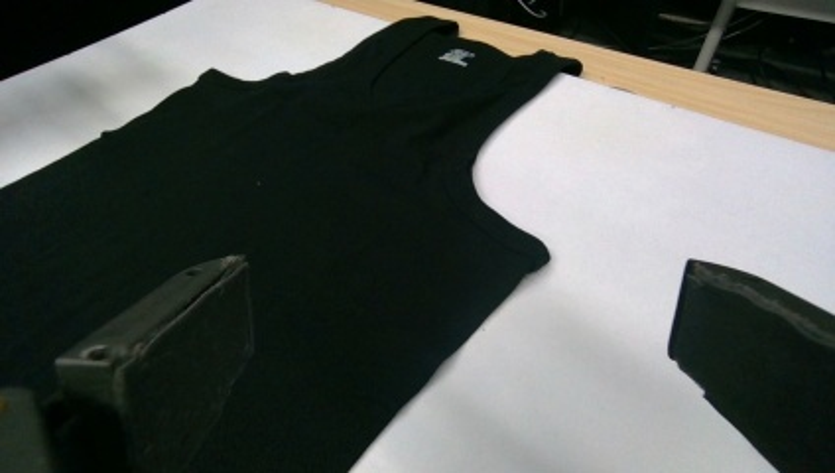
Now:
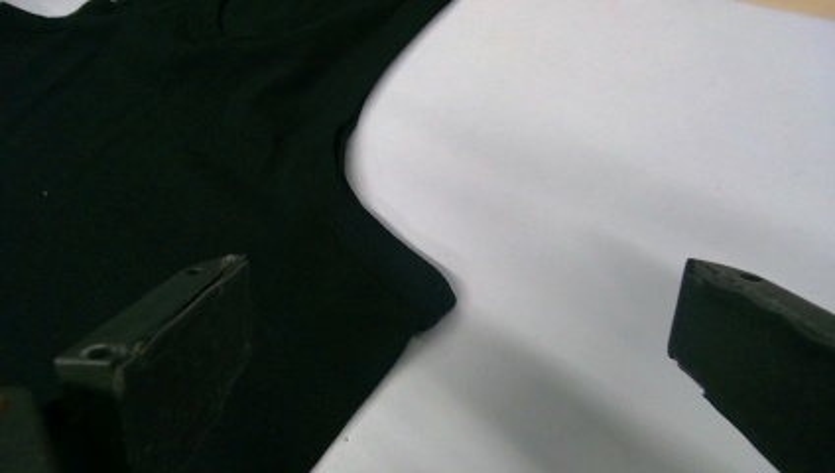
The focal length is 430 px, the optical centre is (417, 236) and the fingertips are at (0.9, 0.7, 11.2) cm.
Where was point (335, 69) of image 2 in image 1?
[461, 128]
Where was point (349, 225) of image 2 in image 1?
[479, 213]
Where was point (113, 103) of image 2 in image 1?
[300, 135]
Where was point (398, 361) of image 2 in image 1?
[515, 289]
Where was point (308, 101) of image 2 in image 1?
[444, 144]
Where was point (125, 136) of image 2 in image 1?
[312, 155]
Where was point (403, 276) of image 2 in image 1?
[517, 241]
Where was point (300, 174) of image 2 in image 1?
[443, 183]
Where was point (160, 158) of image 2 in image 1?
[339, 170]
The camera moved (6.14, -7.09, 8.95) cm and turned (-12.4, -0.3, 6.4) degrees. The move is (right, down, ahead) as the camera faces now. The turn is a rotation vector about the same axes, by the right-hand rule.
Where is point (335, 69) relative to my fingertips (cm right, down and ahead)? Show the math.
Same point in image 1: (461, 128)
Lens distortion: small
Without the rotation = (461, 128) rotated by (12.4, 0.3, -6.4) degrees = (448, 17)
Parallax in x = 448 - 335 = 113 px
Pixels from centre = 448 - 417 = 31 px
Depth = (focal length * move right - pixels from centre * move ahead) / parallax = (430 * 6.14 - 31 * 8.95) / 113 = (2640.2 - 277.45) / 113 = 2362.75 / 113 = 20.9 cm
Right of the camera = (x - centre x) * depth / focal length = (335 - 417) * 20.9 / 430 = -4.0 cm
Down from the camera = (y - centre y) * depth / focal length = (69 - 236) * 20.9 / 430 = -8.1 cm
From the fingertips = (right, down, depth) - fingertips = (-4.0, -8.1, 20.9) - (0.9, 0.7, 11.2) = (-4.9, -8.8, 9.7) cm
Between the fingers? no
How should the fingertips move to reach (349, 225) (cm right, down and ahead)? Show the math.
Same point in image 1: (479, 213)
Lens distortion: small
Without the rotation = (479, 213) rotated by (12.4, 0.3, -6.4) degrees = (475, 110)
Parallax in x = 475 - 349 = 126 px
Pixels from centre = 475 - 417 = 58 px
Depth = (focal length * move right - pixels from centre * move ahead) / parallax = (430 * 6.14 - 58 * 8.95) / 126 = (2640.2 - 519.1) / 126 = 2121.1 / 126 = 16.8 cm
Right of the camera = (x - centre x) * depth / focal length = (349 - 417) * 16.8 / 430 = -2.7 cm
Down from the camera = (y - centre y) * depth / focal length = (225 - 236) * 16.8 / 430 = -0.4 cm
From the fingertips = (right, down, depth) - fingertips = (-2.7, -0.4, 16.8) - (0.9, 0.7, 11.2) = (-3.6, -1.1, 5.6) cm
Between the fingers? no
